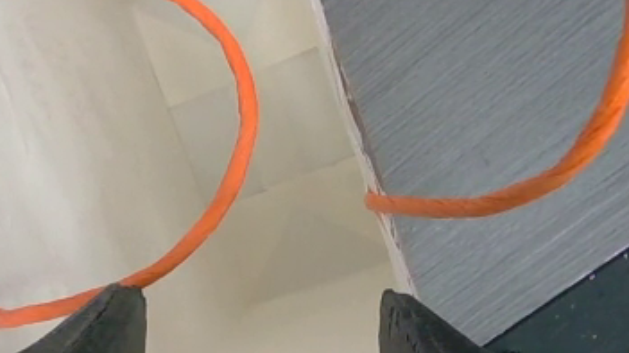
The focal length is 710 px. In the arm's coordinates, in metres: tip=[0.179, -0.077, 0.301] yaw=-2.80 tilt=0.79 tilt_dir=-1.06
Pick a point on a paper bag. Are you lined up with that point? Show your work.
Paper bag: pixel (68, 117)
Going straight down, the gripper lands at: (344, 191)
Gap right in the image ≈ -0.098 m
Gap up in the image ≈ 0.041 m
Image right, in the arm's axes = (cos(yaw), sin(yaw)) = (cos(-2.80), sin(-2.80)) = (-0.942, -0.335)
Image up, in the arm's axes = (-sin(yaw), cos(yaw)) = (0.335, -0.942)
Move = gap right * image right + gap up * image up = -0.098 * (-0.942, -0.335) + 0.041 * (0.335, -0.942) = (0.106, -0.006) m
Target = tip + move = (0.179, -0.077) + (0.106, -0.006) = (0.285, -0.083) m
Distance to move = sqrt(0.106^2 + (-0.006)^2) = 0.106 m
Lined up (within 0.02 m)? 0.106 >= 0.02, so no
